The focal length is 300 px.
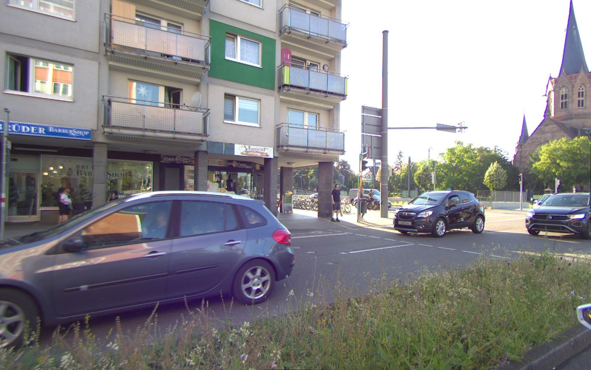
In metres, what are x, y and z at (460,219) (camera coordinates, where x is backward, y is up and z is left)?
(-11.69, -1.21, -6.29)

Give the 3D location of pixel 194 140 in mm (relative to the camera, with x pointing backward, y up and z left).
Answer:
(-12835, 1893, 4371)

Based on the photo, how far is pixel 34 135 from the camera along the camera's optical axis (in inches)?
427

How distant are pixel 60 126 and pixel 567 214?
1803 cm

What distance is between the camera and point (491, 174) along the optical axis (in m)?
53.1

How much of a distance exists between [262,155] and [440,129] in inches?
551

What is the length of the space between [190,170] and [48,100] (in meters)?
6.45

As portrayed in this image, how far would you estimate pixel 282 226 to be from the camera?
439 centimetres

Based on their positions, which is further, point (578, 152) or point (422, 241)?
point (578, 152)

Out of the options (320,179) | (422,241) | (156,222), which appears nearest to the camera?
(156,222)

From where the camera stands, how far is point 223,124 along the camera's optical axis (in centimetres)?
1384

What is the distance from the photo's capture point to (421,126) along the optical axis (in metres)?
21.1

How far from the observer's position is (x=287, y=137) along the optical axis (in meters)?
14.9

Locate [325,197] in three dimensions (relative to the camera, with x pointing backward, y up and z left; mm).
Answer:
(-17315, -557, -1610)

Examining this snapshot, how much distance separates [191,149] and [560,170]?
82710 mm

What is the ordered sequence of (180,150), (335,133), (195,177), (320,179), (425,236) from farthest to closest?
(320,179) > (335,133) > (180,150) > (195,177) > (425,236)

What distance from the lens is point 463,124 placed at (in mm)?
23073

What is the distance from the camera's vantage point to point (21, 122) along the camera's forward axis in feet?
33.1

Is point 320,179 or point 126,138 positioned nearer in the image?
point 126,138

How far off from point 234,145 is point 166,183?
166 inches

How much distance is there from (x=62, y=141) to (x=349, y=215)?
14029mm

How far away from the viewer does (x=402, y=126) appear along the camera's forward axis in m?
20.4

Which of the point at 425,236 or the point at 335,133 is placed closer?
the point at 425,236
